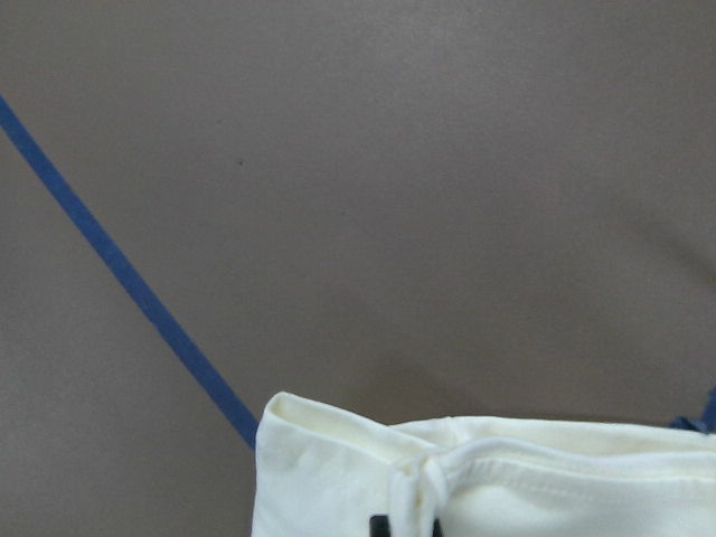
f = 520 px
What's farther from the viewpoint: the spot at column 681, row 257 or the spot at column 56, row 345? The spot at column 56, row 345.
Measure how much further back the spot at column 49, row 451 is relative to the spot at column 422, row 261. 4.6 centimeters.
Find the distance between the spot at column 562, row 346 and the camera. 18.5 centimeters.
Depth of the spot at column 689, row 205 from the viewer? 17.5 centimeters.
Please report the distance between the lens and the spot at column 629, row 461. 17.1 centimeters.
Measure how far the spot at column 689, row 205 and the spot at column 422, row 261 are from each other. 9.3 centimeters.
